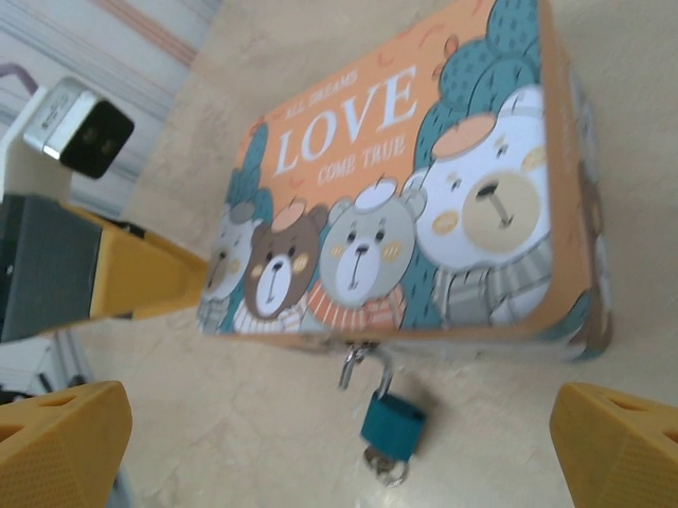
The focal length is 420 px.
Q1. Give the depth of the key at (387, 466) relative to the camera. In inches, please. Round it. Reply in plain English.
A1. The key at (387, 466) is at a depth of 7 inches.

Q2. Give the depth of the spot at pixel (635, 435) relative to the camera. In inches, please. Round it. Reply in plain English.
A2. The spot at pixel (635, 435) is at a depth of 3 inches.

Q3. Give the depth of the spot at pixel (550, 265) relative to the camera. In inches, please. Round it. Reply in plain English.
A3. The spot at pixel (550, 265) is at a depth of 4 inches.

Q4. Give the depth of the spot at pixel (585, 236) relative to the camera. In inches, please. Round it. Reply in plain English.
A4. The spot at pixel (585, 236) is at a depth of 5 inches.

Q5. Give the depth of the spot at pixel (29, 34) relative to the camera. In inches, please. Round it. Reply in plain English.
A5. The spot at pixel (29, 34) is at a depth of 23 inches.

